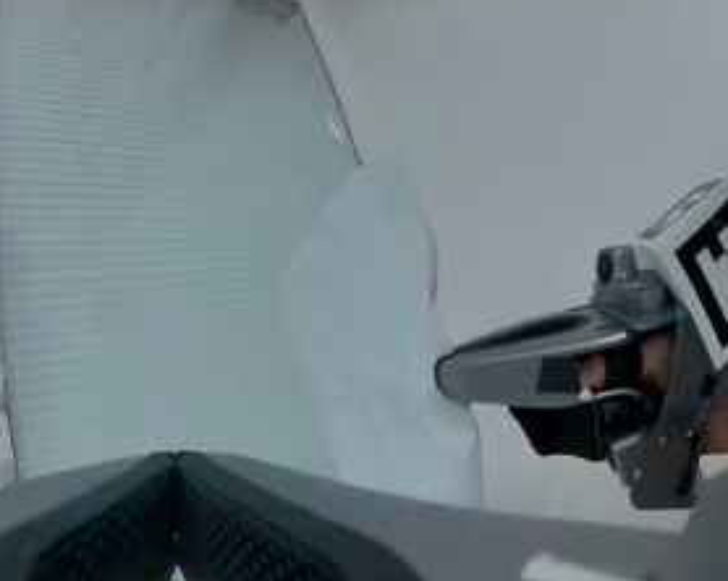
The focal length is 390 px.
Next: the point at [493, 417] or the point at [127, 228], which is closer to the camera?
the point at [127, 228]

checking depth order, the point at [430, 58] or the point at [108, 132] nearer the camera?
the point at [108, 132]

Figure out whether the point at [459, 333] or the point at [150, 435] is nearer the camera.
the point at [150, 435]

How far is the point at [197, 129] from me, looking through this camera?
31.1 in

